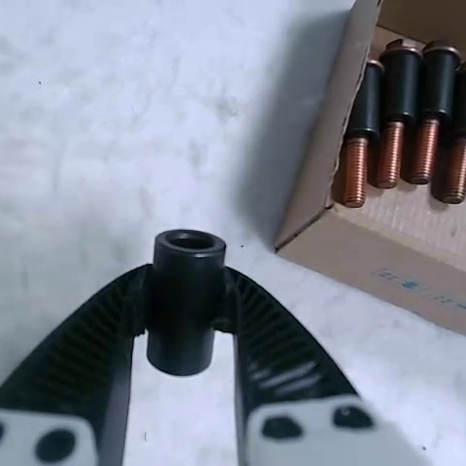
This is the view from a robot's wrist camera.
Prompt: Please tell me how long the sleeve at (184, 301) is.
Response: The longest side of the sleeve at (184, 301) is approximately 4 cm.

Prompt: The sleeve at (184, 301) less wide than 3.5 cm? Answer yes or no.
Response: yes

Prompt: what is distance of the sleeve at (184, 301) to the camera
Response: In this image, the depth of the sleeve at (184, 301) is roughly 12 cm.

